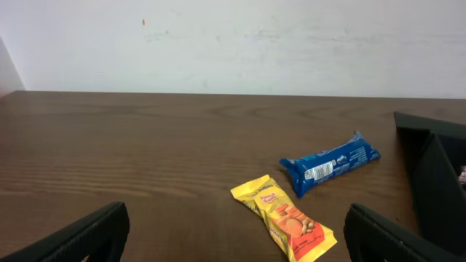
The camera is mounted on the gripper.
Compute the distance along the gripper's forward axis from the finger tips to the blue packet near (325, 164). (Unit: mm)
Projected onto the approach axis, the distance from the fingertips to the blue packet near (325, 164) comes to 202 mm.
I need to center on the blue packet near (325, 164). Shift left or right?
Relative to the end effector, the blue packet near (325, 164) falls on the right.
